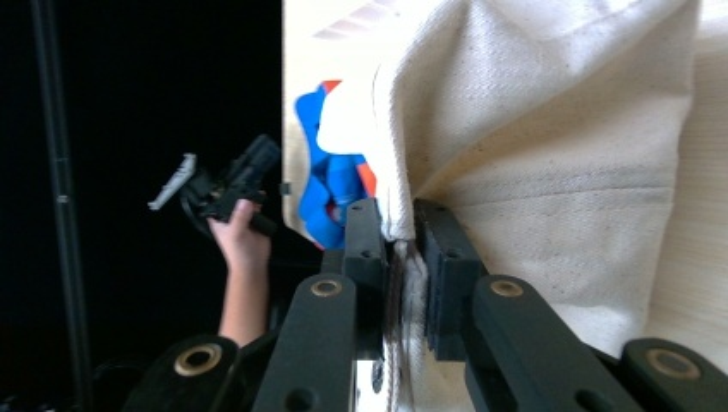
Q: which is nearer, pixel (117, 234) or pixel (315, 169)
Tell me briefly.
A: Should be pixel (315, 169).
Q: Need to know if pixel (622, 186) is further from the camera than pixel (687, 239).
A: No.
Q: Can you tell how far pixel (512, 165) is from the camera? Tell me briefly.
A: It's 4.5in away.
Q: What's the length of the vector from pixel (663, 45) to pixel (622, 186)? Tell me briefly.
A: Straight line: 1.9in.
